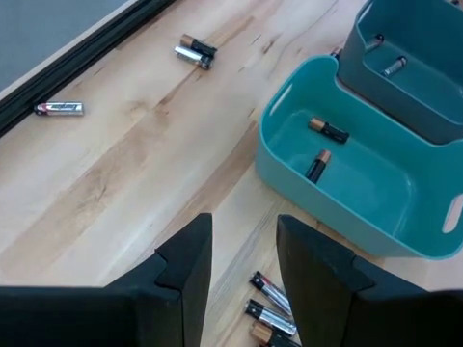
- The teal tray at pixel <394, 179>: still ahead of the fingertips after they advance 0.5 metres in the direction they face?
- no
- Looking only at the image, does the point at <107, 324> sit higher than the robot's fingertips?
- no
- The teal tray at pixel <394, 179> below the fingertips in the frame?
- no
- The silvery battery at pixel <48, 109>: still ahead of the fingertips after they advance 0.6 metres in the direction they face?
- no
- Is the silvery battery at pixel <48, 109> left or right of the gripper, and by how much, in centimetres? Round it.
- left by 19 centimetres
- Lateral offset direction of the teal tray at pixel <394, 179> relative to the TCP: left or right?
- right
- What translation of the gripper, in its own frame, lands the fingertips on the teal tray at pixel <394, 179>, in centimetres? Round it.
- right by 20 centimetres, down by 7 centimetres and forward by 24 centimetres
